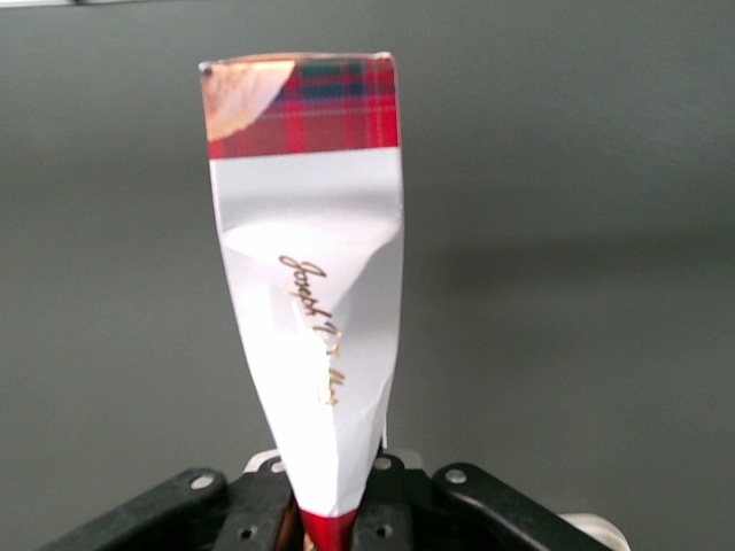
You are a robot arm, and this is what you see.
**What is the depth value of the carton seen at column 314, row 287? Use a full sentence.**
In camera coordinates, the carton seen at column 314, row 287 has a depth of 97 millimetres.

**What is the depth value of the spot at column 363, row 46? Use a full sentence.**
In camera coordinates, the spot at column 363, row 46 has a depth of 292 millimetres.

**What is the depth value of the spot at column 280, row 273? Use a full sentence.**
In camera coordinates, the spot at column 280, row 273 has a depth of 97 millimetres.

